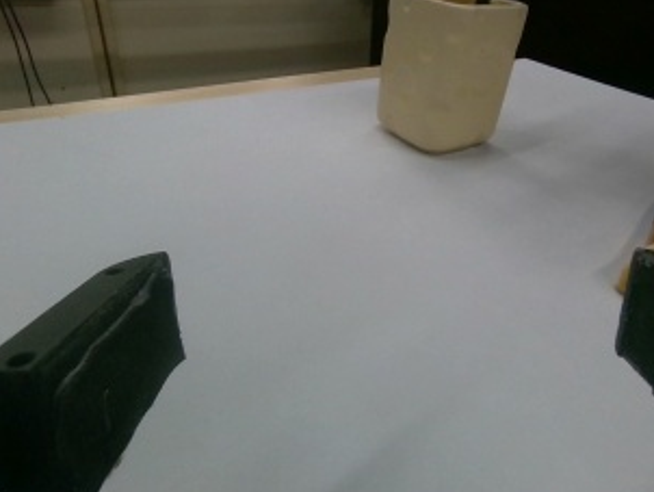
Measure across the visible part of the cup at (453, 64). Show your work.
True span ≈ 9.8 cm
Edges: (381, 56), (510, 72)
Span in the image = √((510 - 381)² + (72 - 56)²) = 130 px
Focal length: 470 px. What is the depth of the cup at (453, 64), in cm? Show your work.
Distance = focal length × true span / span in the image = 470 × 9.8 / 130 = 35.4 cm
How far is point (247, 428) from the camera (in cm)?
16.6
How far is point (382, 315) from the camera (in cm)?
21.8
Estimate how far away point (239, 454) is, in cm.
15.8
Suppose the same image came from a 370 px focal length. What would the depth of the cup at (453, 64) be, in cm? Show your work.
Distance = focal length × true span / span in the image = 370 × 9.8 / 130 = 27.9 cm
